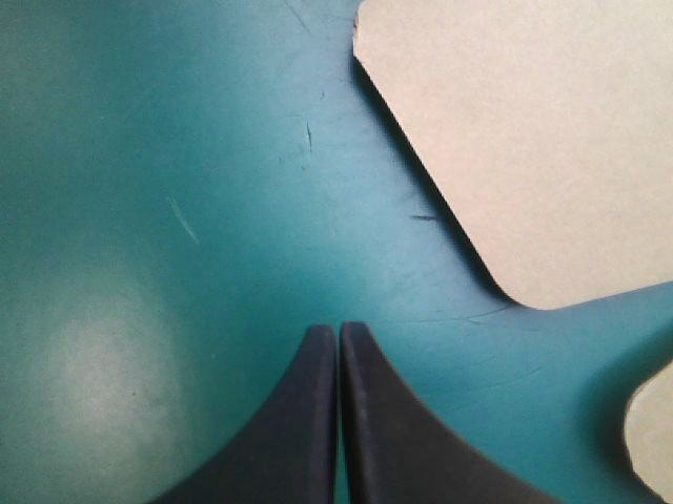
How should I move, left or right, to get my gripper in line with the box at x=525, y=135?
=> Right.
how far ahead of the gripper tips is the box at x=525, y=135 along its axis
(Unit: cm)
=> 8.3cm.
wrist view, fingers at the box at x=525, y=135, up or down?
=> Up.
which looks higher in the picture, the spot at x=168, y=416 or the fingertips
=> The fingertips.
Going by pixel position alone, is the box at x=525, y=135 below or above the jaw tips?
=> Above.
